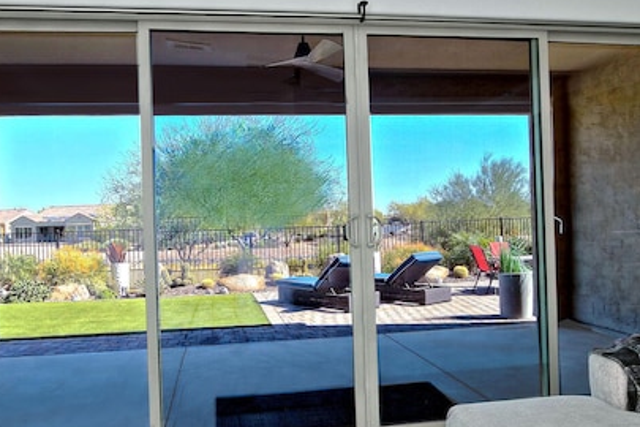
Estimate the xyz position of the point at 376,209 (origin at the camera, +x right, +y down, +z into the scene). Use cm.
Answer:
(30, -2, 281)

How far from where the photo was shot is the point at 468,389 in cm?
304

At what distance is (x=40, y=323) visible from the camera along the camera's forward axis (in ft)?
10.3

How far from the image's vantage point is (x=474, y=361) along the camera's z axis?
309cm

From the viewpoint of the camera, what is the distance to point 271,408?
2.77 metres

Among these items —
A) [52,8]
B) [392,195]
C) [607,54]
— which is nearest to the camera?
[52,8]

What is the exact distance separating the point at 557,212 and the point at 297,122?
1.76 m

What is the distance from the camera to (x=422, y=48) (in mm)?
2876

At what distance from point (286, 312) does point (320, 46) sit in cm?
145

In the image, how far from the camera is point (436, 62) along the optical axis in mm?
2893

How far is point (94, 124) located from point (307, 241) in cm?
167

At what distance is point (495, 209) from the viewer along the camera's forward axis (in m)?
2.96

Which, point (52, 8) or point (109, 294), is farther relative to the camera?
point (109, 294)

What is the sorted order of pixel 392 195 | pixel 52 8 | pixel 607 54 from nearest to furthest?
pixel 52 8 → pixel 392 195 → pixel 607 54

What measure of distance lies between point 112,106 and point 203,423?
6.80 ft

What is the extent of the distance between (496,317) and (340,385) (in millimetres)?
996

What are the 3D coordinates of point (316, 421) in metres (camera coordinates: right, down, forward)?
(-0.02, 1.11, 2.73)

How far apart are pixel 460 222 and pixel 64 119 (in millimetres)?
2591

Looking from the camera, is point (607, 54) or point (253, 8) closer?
point (253, 8)

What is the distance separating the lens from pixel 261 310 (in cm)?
277

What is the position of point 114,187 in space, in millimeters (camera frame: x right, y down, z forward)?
(-1183, -150, 2874)

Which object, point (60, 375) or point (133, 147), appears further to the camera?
point (60, 375)

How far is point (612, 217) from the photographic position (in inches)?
147
